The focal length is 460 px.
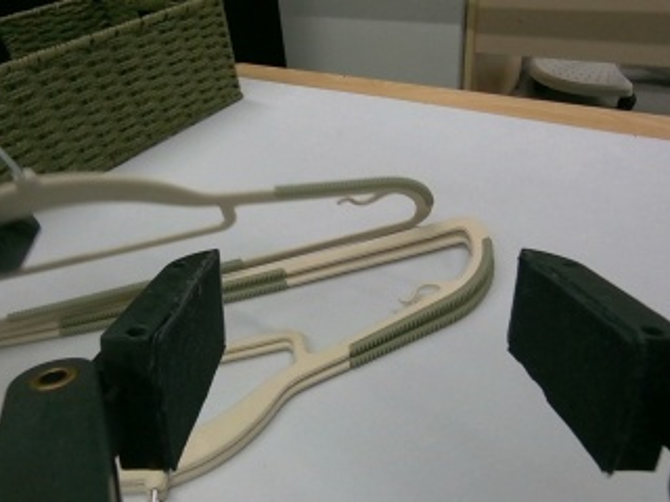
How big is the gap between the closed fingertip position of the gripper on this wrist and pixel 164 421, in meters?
0.058

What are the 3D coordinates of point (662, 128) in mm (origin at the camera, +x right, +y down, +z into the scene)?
(306, -115, 427)

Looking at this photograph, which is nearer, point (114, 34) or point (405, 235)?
point (405, 235)

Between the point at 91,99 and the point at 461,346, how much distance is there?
39.8cm

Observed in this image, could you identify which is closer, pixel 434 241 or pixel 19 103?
pixel 434 241

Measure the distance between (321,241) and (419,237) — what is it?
0.225 feet

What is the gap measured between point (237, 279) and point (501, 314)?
165 mm

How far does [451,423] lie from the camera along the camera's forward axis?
212 mm

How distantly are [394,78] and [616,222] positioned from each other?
1458mm

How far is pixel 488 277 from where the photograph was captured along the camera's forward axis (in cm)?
27.9

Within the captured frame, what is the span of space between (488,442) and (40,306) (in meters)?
0.296

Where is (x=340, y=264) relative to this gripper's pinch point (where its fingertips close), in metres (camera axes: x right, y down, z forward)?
(-0.004, 0.003, 0.192)

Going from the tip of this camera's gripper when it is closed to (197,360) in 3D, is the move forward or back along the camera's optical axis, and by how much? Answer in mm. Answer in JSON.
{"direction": "back", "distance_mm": 29}

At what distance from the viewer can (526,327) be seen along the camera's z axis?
0.101m

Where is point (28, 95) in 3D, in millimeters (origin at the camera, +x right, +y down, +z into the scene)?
(-261, -133, 380)

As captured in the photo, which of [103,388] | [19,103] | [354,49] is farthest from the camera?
[354,49]

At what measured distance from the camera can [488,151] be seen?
1.307ft

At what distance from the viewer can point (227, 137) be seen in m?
0.488

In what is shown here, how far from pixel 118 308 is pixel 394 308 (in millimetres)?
175

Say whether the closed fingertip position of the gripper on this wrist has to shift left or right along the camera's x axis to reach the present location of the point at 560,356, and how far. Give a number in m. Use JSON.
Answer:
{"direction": "right", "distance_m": 0.036}

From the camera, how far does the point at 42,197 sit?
0.201 m

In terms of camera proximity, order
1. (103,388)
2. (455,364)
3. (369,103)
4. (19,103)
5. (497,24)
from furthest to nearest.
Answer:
(497,24) → (369,103) → (19,103) → (455,364) → (103,388)

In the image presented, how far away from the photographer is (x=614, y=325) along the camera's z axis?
0.075 metres

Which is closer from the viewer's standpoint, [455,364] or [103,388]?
[103,388]

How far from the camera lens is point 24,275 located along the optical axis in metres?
0.340

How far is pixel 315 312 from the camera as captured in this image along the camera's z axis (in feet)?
0.909

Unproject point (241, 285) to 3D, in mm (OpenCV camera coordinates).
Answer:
(-61, 22, 296)
